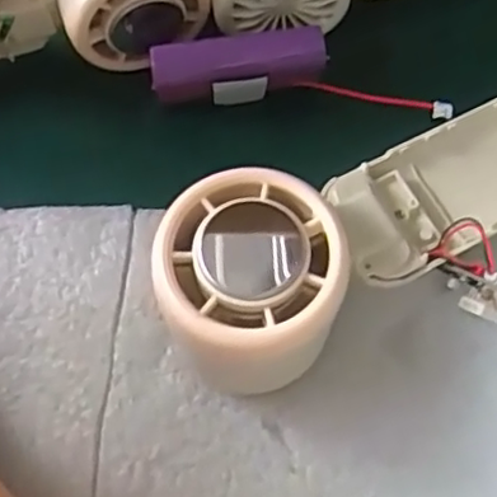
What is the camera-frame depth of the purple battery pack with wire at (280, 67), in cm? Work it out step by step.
Edge pixels: (152, 87), (454, 107)
Physical size across the line of sight ≈ 11.9 cm
Size in pixels = √((454 - 152)² + (107 - 87)²) = 303 px
Focal length ≈ 760 px
Depth = focal length × physical size / size in pixels = 760 × 11.9 / 303 = 29.8 cm
